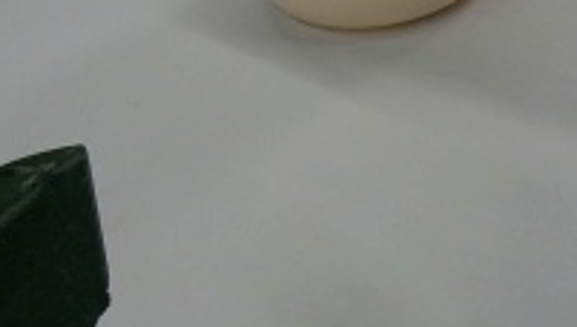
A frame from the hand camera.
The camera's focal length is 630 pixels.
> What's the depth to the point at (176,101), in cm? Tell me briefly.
The point at (176,101) appears at a camera distance of 23.2 centimeters.
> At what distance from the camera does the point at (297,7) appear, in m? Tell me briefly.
The point at (297,7) has a depth from the camera of 0.241 meters.
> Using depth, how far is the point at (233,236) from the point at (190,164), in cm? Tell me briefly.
The distance of the point at (233,236) from the point at (190,164) is about 3.7 centimeters.
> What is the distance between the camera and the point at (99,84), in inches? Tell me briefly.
The distance from the camera to the point at (99,84) is 9.9 inches.
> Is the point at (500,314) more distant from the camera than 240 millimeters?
No.
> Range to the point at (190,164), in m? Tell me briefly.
The point at (190,164) lies at roughly 0.205 meters from the camera.
